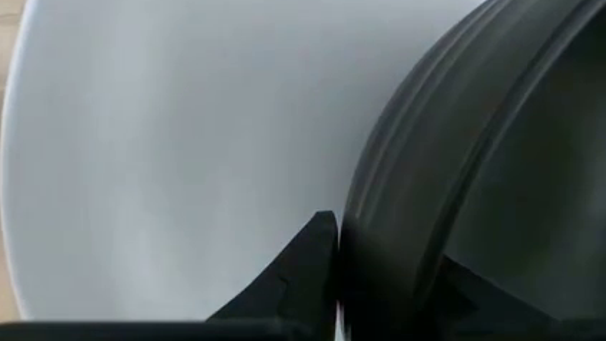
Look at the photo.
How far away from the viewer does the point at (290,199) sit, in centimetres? Around 13.8 cm.
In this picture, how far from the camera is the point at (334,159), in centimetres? Around 13.9 cm.
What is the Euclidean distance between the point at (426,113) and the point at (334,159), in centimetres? Around 6.2 cm.
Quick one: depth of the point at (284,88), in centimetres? Around 12.6 cm.
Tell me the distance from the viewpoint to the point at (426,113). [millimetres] Around 78 mm.
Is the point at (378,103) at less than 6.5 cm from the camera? No.
